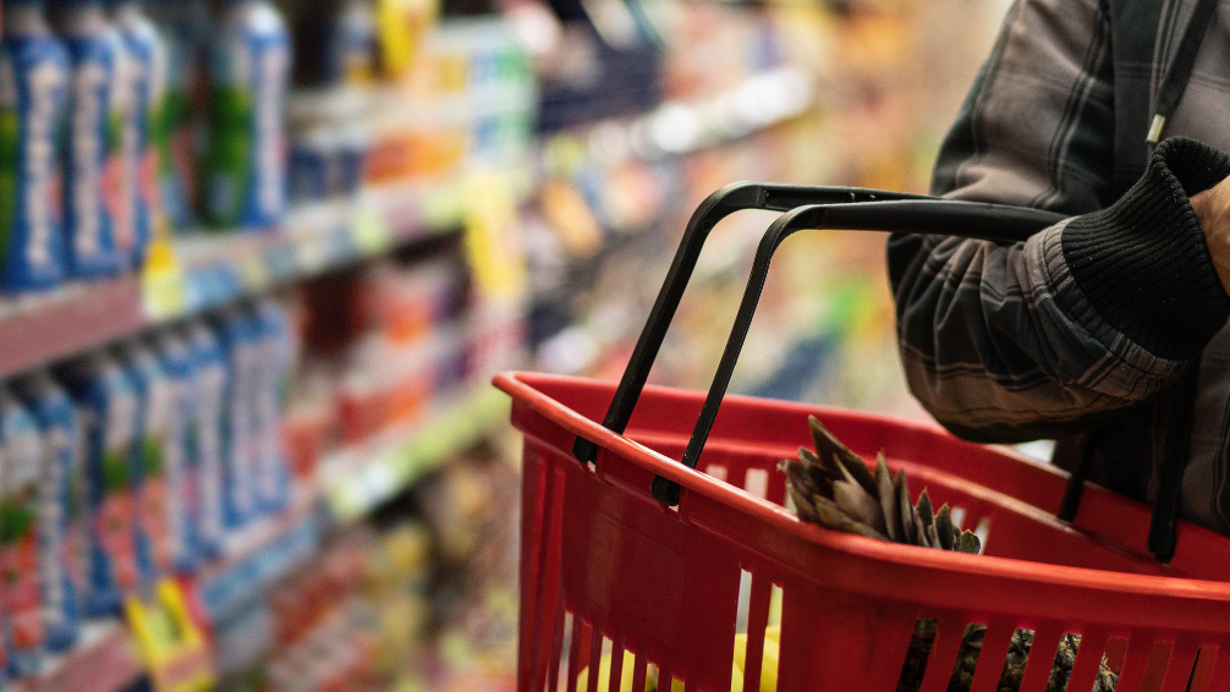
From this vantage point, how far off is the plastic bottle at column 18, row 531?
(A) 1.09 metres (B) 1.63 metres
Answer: B
